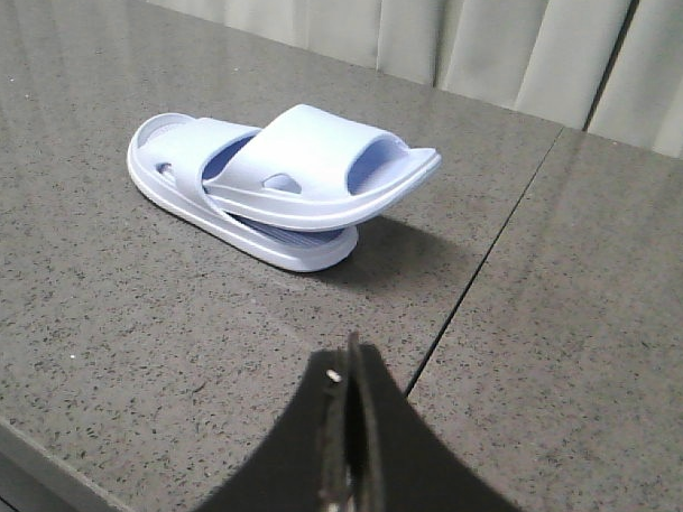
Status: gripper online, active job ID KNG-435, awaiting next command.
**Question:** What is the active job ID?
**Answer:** The active job ID is KNG-435.

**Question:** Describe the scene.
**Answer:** A pair of pale slippers lies on a speckled grey-brown surface, one resting partly on top of the other. A thin dark seam runs across the surface, and a pale panelled backdrop stands behind it. A dark, blurry gripper tip pokes in at the bottom.

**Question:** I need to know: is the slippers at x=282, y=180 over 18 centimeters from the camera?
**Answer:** Yes

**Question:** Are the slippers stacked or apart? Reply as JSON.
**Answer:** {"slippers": "stacked"}

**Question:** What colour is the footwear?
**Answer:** White, with a slight bluish tint

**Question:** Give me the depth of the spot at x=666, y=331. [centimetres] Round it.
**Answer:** 40 centimeters

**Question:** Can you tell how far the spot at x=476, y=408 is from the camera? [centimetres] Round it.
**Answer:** 33 centimeters

